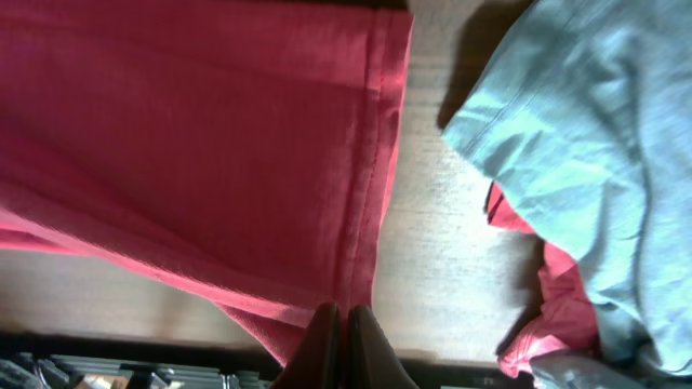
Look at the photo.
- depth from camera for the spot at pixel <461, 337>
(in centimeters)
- 32.9 cm
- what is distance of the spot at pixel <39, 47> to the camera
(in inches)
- 6.6 in
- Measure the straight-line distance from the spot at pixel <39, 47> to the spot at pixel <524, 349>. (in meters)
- 0.396 m
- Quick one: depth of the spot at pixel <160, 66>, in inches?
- 6.6 in
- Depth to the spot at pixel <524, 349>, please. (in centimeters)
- 30.6 cm
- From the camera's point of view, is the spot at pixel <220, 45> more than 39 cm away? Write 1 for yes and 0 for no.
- 0
